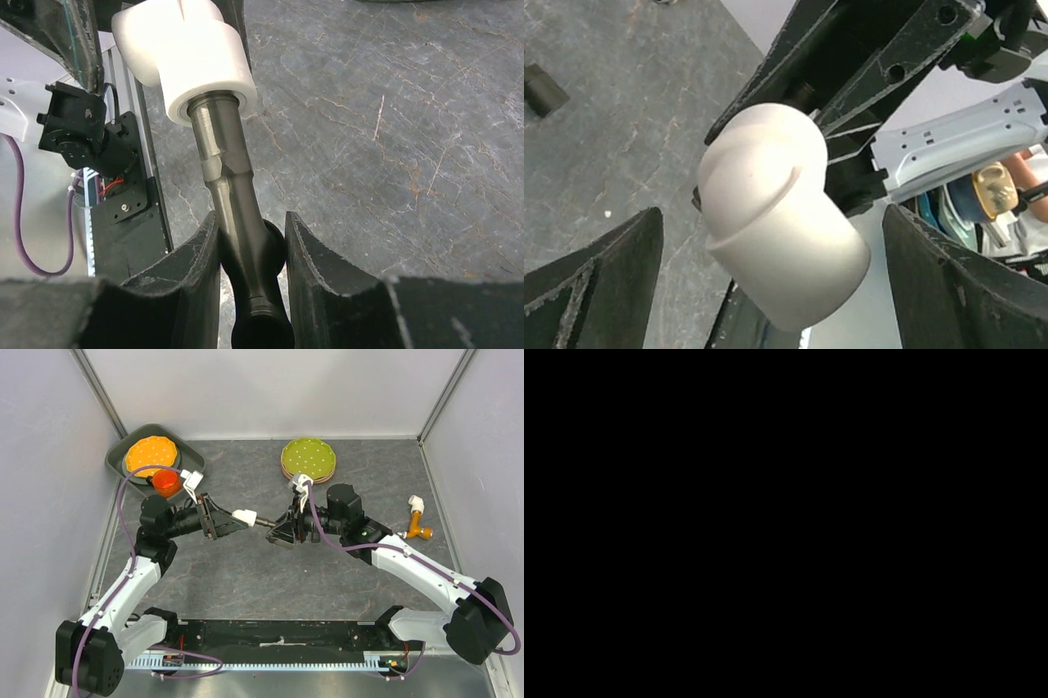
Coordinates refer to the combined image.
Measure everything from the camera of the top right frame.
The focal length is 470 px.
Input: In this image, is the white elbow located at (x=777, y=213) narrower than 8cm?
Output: Yes.
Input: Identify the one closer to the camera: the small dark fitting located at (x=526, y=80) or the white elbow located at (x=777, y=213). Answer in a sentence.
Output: Of the small dark fitting located at (x=526, y=80) and the white elbow located at (x=777, y=213), the shallower in depth is the white elbow.
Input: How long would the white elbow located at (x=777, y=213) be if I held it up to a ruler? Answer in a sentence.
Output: Physically, the white elbow located at (x=777, y=213) is about 6.2cm in length.
